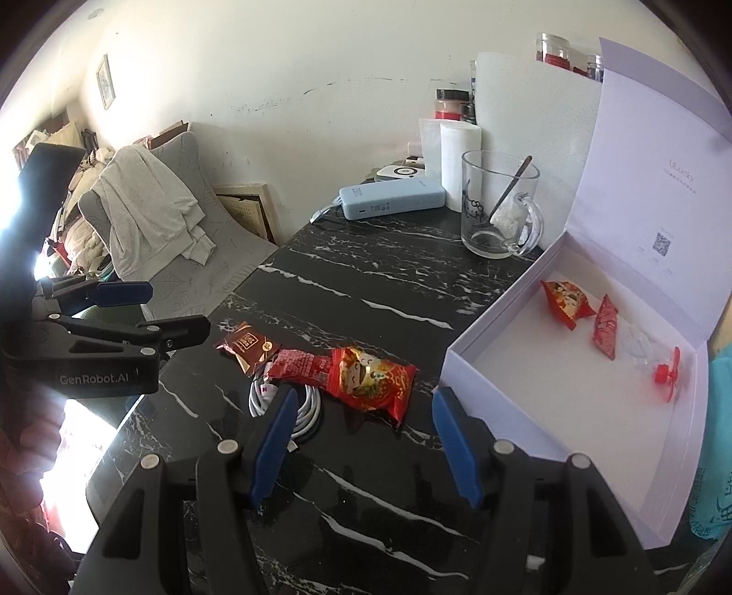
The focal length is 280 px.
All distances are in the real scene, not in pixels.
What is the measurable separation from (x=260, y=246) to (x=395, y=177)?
578 mm

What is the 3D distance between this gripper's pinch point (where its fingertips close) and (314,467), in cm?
9.1

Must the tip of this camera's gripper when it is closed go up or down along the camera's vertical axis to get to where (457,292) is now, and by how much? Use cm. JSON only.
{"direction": "up", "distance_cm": 6.1}

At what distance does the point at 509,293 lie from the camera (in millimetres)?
193

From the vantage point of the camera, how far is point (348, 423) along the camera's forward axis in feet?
0.65

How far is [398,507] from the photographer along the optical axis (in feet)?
0.50

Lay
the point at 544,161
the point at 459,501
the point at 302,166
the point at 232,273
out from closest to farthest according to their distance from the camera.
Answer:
the point at 459,501, the point at 544,161, the point at 302,166, the point at 232,273

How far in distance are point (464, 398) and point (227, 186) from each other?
1.05 m

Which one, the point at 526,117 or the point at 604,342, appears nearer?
the point at 604,342

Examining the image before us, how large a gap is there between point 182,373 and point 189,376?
1.2 centimetres

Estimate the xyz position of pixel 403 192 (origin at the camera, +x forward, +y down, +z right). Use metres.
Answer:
(0.374, -0.179, 0.057)

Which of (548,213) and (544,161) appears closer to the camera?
(544,161)

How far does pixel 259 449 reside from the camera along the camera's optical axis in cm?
7.3

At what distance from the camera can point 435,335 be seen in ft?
0.79

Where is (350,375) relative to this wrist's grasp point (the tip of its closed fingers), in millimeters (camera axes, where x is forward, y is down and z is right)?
(59, 3, -11)

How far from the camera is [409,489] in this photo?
6.31 inches

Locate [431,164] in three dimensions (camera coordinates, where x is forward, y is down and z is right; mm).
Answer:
(398, -247, 108)

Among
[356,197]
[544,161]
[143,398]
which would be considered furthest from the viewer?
[356,197]

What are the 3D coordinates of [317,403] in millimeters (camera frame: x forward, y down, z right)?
(201, 64, -35)

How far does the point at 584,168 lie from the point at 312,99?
60.1 centimetres

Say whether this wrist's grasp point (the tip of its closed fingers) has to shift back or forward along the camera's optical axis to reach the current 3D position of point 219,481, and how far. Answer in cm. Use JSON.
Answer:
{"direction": "back", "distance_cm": 7.2}

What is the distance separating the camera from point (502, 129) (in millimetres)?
267

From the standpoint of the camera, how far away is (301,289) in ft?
0.98

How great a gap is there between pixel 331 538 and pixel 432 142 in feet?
1.59

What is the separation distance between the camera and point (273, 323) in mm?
270

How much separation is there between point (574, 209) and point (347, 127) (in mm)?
526

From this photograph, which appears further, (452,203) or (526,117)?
(452,203)
